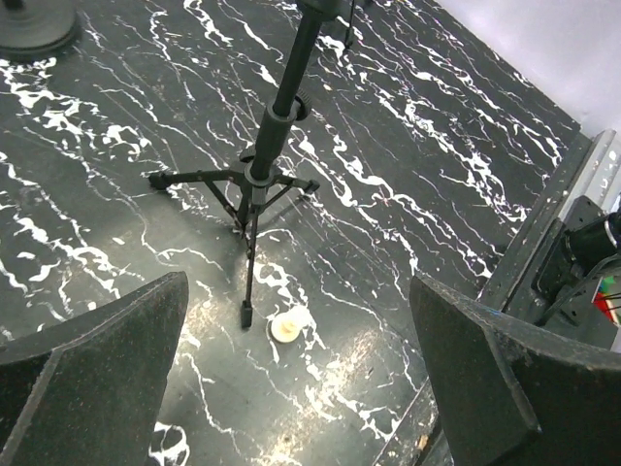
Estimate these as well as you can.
lens-to-tiny beige peg at (288, 326) distance = 12.3 in
the black tripod stand at (259, 174) depth value = 11.0 in
measured depth of the point at (365, 251) = 15.7 in
the point at (208, 222) depth (from camera) = 14.3 in
